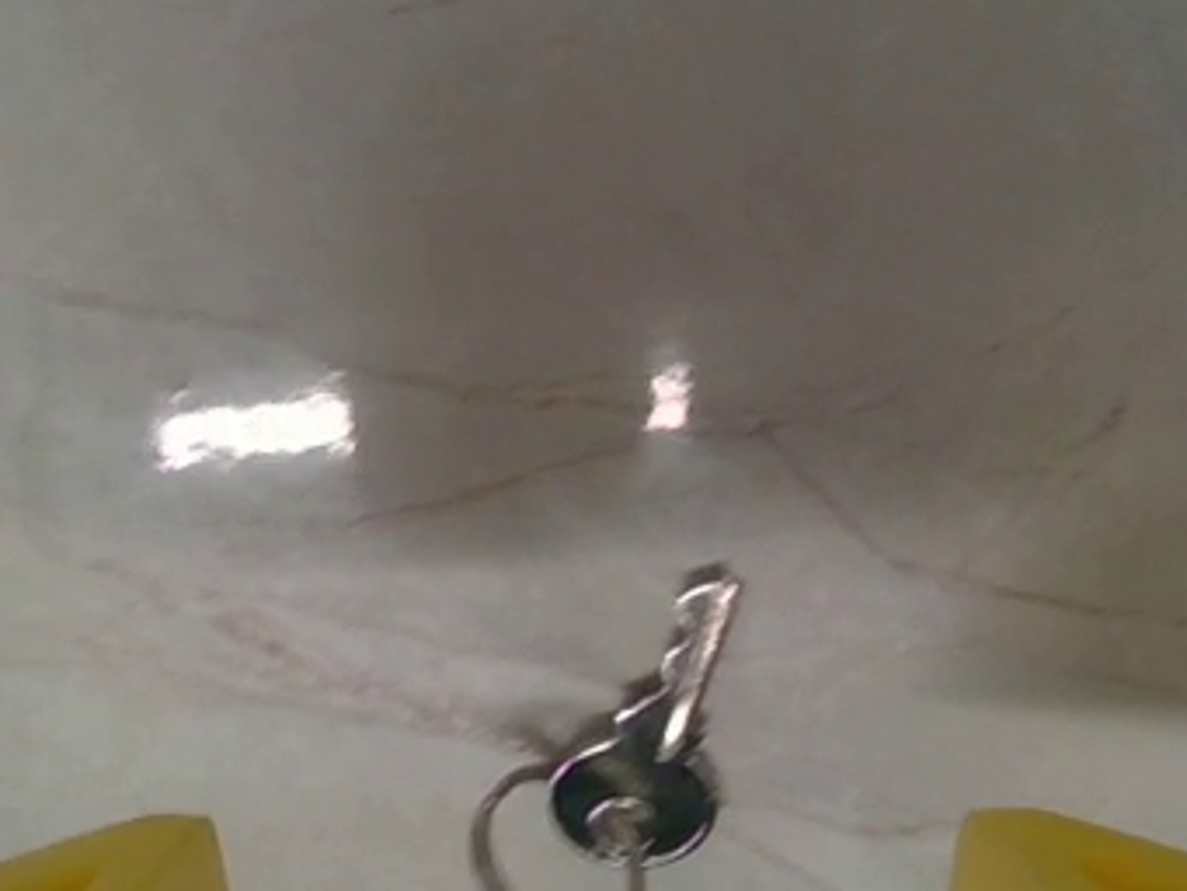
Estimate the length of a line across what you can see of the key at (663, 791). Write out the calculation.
Actual size ~ 1.5 cm
Opposite edges: (587, 720), (709, 833)
Size in the image = sqrt((709 - 587)**2 + (833 - 720)**2) = 166 px
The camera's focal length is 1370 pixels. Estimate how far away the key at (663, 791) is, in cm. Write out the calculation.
Depth = focal length * actual size / size in the image = 1370 * 1.5 / 166 = 12.4 cm
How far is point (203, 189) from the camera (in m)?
0.10
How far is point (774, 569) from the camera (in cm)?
10.5
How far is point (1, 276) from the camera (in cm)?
10.8
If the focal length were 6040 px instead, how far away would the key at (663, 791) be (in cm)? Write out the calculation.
Depth = focal length * actual size / size in the image = 6040 * 1.5 / 166 = 54.6 cm
